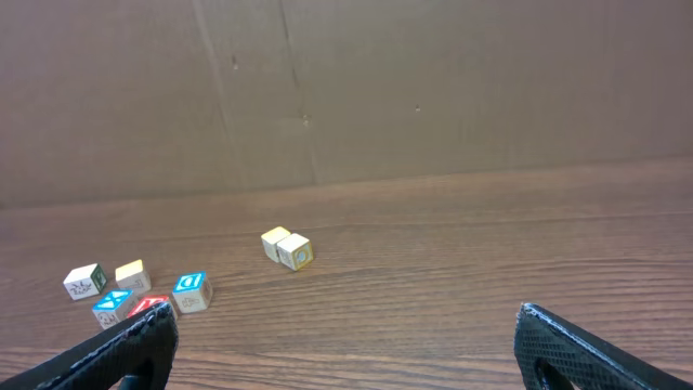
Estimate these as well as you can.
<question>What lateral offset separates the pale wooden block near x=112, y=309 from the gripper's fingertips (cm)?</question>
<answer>Best guess: 24.6 centimetres left.</answer>
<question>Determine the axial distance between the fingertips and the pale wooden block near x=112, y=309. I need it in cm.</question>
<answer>Close to 21.0 centimetres.</answer>
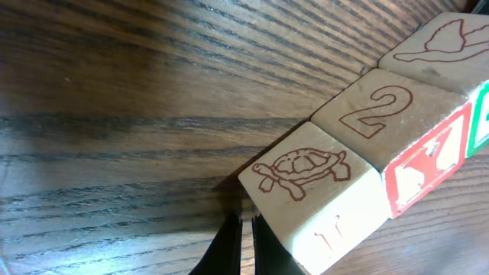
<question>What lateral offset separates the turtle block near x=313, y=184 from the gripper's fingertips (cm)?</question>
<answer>Best guess: 2.1 centimetres right.</answer>
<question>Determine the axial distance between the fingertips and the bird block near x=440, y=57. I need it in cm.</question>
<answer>Close to 1.2 centimetres.</answer>
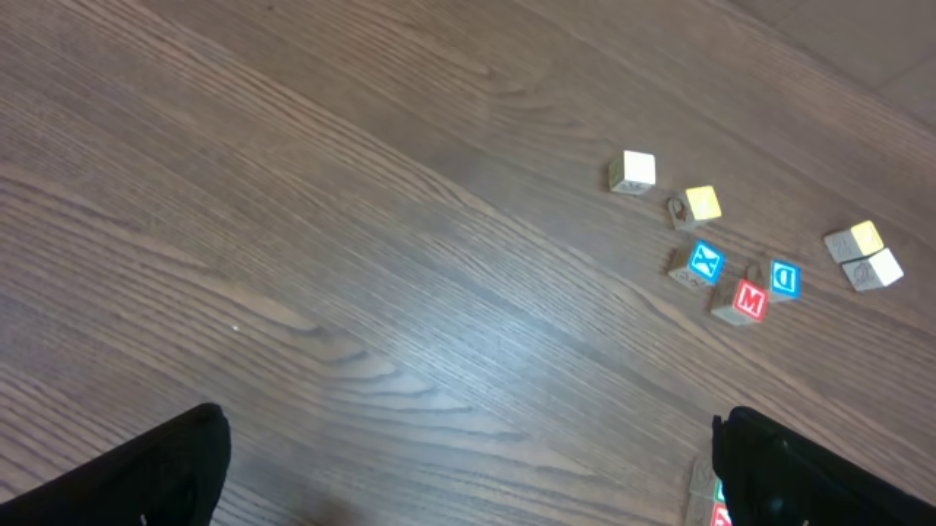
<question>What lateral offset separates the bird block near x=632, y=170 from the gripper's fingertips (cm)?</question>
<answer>Best guess: 14.4 centimetres right.</answer>
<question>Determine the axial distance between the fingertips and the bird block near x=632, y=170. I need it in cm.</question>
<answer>Close to 34.4 centimetres.</answer>
